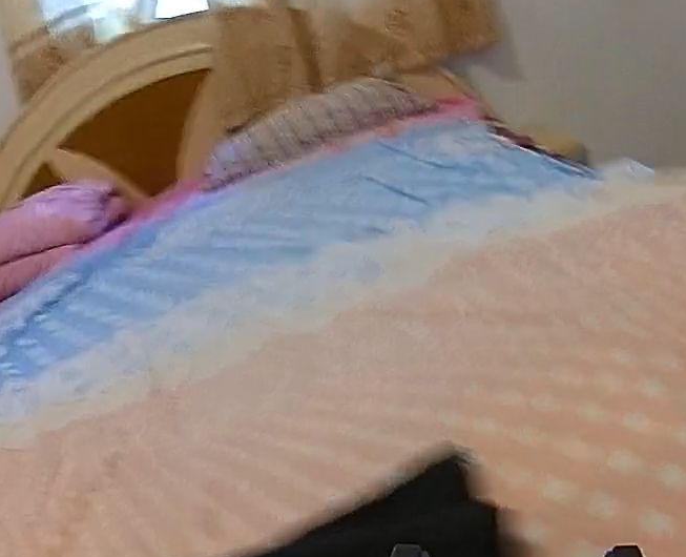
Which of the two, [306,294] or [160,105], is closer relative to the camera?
[306,294]

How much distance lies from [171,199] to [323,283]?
1.278m

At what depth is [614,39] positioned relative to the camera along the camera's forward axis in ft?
6.159

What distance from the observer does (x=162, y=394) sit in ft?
1.819

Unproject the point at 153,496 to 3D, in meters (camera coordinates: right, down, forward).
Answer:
(-0.117, 0.121, 0.356)

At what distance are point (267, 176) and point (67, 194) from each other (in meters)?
0.664

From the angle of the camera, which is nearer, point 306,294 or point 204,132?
point 306,294

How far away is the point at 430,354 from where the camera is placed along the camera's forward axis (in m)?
0.348

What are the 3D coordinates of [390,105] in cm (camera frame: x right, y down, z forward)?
(10.8, -45.9, 167.5)

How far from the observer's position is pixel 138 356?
0.685m

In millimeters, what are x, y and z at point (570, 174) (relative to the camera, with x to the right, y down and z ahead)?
(234, -115, 647)

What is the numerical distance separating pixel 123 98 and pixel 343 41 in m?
0.700

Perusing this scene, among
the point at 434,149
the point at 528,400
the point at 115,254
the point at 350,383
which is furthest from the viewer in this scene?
the point at 115,254

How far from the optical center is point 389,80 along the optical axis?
1.826m

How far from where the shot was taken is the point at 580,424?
22.6cm

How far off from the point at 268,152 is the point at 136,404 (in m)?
1.180

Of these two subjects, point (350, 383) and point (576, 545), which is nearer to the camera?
point (576, 545)

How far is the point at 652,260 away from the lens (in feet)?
1.111

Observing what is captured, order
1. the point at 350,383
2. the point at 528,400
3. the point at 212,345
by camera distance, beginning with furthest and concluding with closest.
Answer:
the point at 212,345
the point at 350,383
the point at 528,400

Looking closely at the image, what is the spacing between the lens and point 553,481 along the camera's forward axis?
206 millimetres

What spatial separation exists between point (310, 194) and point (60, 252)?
893 millimetres

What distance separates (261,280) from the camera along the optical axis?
746mm

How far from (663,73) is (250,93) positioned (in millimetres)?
1251
